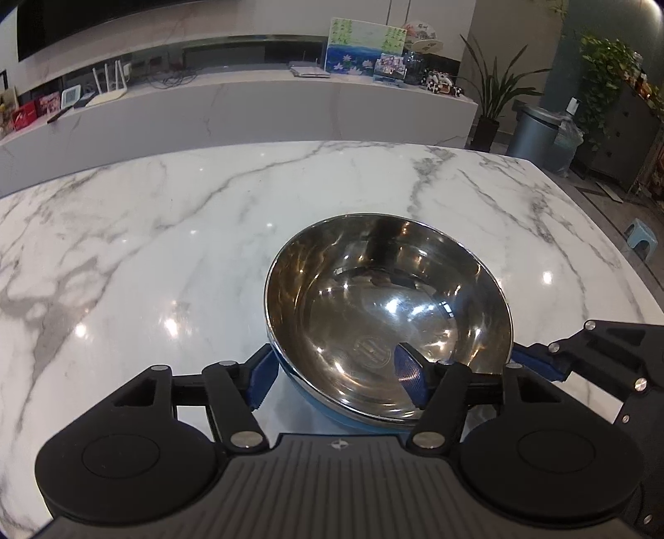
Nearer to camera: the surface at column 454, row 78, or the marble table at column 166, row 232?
The marble table at column 166, row 232

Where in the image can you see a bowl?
column 388, row 328

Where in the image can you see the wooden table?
I'd need a view that shows the wooden table, and this one doesn't.

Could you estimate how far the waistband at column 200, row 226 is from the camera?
The camera can't see the waistband from here.

